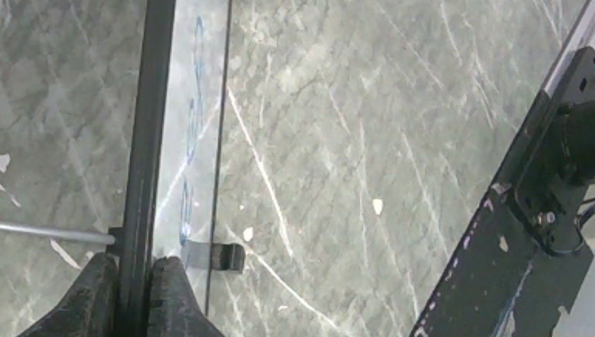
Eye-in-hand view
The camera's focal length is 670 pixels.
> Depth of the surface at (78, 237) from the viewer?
0.299 m
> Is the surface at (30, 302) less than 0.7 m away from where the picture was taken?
yes
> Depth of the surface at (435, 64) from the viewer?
0.509 m
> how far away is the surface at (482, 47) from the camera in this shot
0.553 m
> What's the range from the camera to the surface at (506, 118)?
0.556 m
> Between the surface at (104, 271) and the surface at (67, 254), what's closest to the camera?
the surface at (104, 271)
